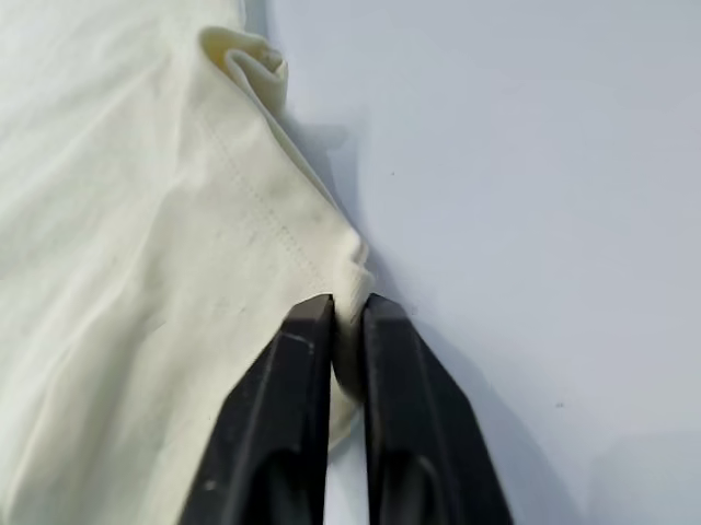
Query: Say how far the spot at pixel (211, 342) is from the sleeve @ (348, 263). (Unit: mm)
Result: 52 mm
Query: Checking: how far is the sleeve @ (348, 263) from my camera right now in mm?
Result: 97 mm
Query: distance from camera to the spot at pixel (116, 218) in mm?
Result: 133 mm
